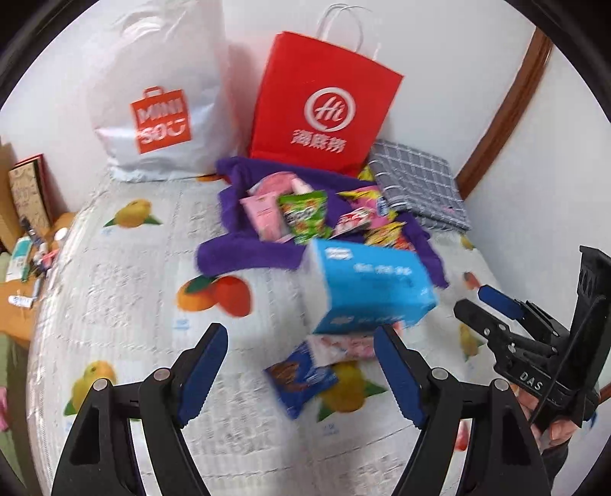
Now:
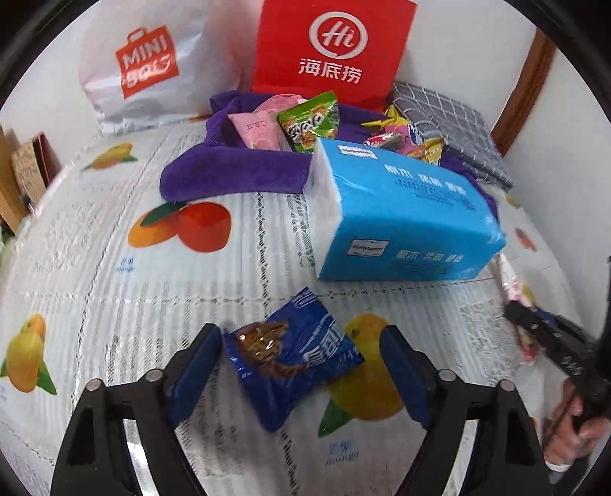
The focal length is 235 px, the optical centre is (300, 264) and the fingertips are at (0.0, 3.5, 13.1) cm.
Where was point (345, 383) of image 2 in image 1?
[330, 393]
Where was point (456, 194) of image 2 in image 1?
[402, 277]
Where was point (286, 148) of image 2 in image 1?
[284, 231]
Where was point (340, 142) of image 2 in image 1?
[326, 242]
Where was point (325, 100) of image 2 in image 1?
[316, 196]
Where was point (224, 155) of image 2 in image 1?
[244, 245]
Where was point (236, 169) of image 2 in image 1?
[252, 254]
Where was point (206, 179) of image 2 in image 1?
[231, 261]
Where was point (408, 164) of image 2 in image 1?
[371, 255]
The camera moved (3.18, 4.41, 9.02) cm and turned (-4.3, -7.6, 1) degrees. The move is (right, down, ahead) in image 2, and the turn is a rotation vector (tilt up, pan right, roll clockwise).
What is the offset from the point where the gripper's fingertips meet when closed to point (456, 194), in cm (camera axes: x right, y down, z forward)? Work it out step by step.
Match in image 1: (402, 277)
Lens distortion: too large to triangulate
Depth by eye ≈ 13.8 cm
Right of the camera ≈ 11.4 cm
Down from the camera ≈ -5.1 cm
Offset = (right, down, depth) - fingertips = (11.4, -5.1, 13.8) - (0.0, 3.5, 13.1) = (11.4, -8.6, 0.7) cm
Between the fingers? no
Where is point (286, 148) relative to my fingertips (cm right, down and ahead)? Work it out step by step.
Match in image 1: (284, 231)
Lens distortion: too large to triangulate
Depth by eye ≈ 20.9 cm
Right of the camera ≈ -1.4 cm
Down from the camera ≈ -11.3 cm
Offset = (right, down, depth) - fingertips = (-1.4, -11.3, 20.9) - (0.0, 3.5, 13.1) = (-1.4, -14.8, 7.8) cm
Between the fingers? no
